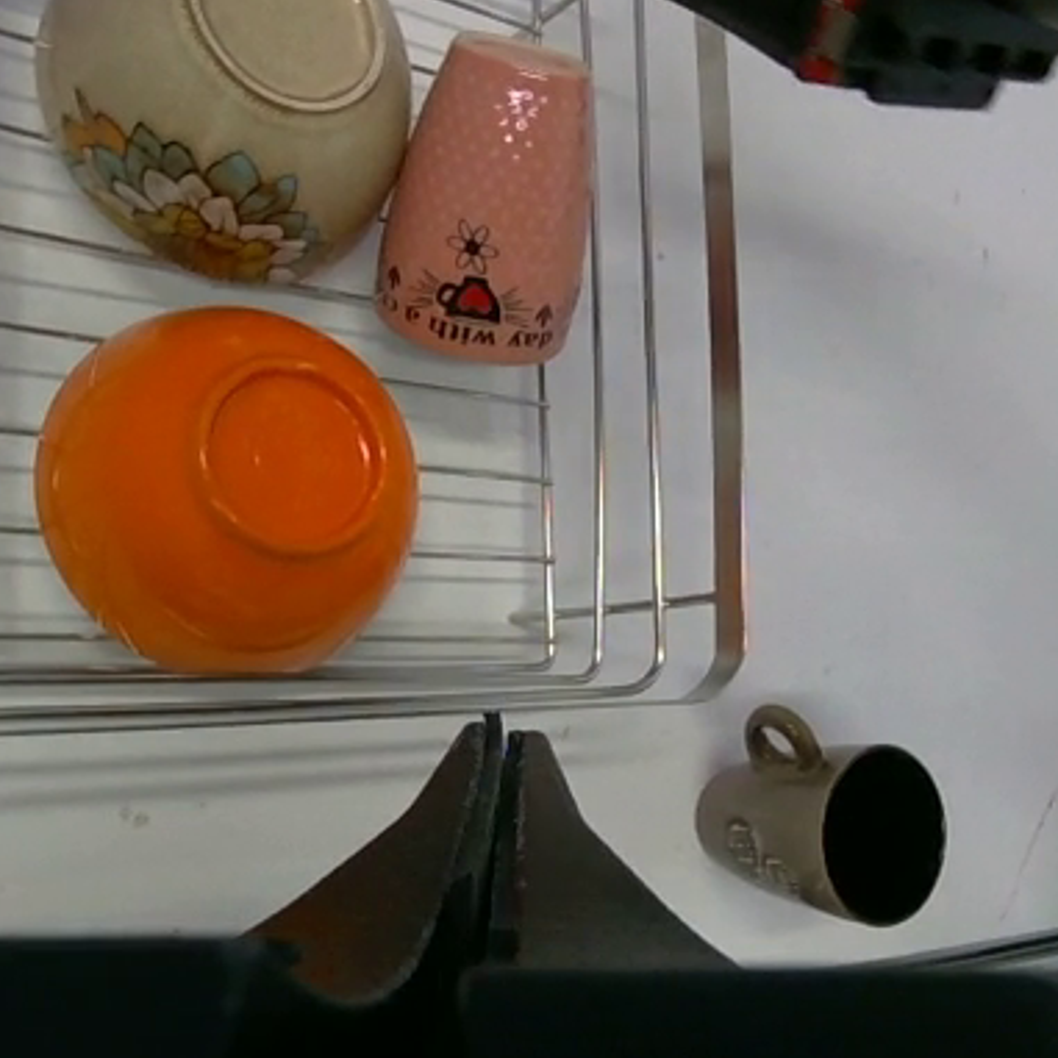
### I'm about to grab the orange bowl at [226, 456]. How wide is it? A rough figure will do.
roughly 11cm

### How long do you think the small pink cup at [484, 242] is? A rough figure will do.
roughly 9cm

### What gripper opening do I need for the small pink cup at [484, 242]? A rough figure will do.
roughly 6cm

### Estimate the camera's range to the small pink cup at [484, 242]. A rough figure will do.
roughly 33cm

### Please give distance of the orange bowl at [226, 456] from the small pink cup at [484, 242]. A rough figure will do.
roughly 11cm

